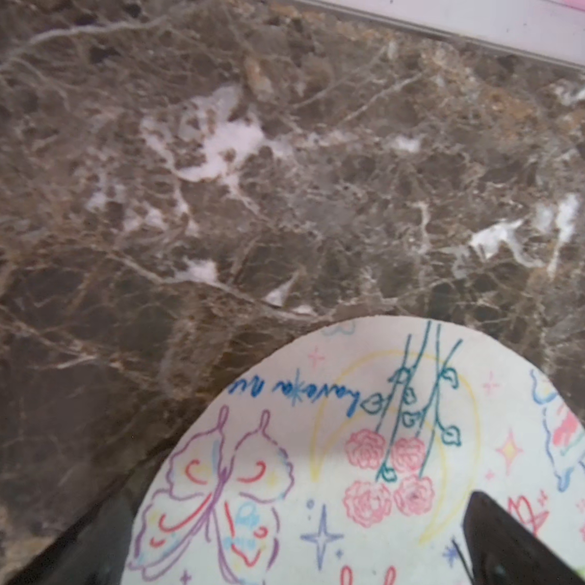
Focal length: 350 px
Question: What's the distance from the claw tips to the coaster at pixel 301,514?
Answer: 8 mm

